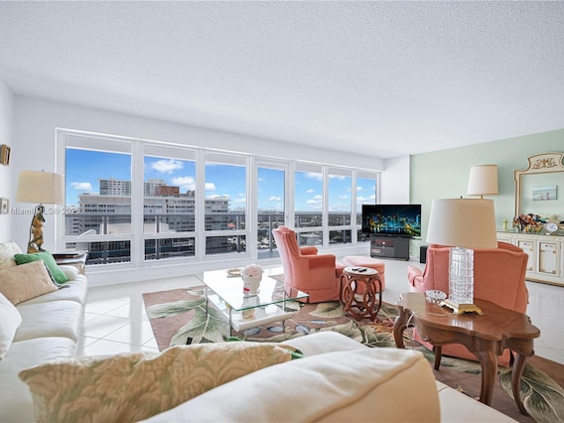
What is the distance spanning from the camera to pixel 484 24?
216 cm

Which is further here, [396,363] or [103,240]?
[103,240]

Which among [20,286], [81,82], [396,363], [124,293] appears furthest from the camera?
[124,293]

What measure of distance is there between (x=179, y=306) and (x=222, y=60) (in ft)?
9.00

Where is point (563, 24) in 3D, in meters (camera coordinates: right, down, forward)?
(2.15, -1.44, 2.19)

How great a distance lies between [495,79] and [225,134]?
153 inches

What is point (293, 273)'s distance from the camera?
349cm

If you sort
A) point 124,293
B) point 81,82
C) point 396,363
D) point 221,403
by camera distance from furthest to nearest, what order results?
point 124,293
point 81,82
point 396,363
point 221,403

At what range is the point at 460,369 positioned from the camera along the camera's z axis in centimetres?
207

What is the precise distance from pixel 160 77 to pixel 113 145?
6.21 ft

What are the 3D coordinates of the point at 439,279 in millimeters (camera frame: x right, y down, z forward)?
(1243, 539, 2223)

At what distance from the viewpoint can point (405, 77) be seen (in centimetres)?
298

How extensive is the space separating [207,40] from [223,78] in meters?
0.68

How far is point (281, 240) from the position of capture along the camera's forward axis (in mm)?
3618

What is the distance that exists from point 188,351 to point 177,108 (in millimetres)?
3855

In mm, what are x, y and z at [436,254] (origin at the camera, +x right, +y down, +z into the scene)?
(1224, 343, 2230)

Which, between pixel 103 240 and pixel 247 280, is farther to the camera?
pixel 103 240

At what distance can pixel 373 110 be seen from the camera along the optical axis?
3.96 m

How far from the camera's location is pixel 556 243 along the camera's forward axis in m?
4.47

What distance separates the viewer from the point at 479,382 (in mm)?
1912

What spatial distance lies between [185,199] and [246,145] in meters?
1.56

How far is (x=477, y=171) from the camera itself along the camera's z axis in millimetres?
5364

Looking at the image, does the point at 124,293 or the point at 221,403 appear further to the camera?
the point at 124,293
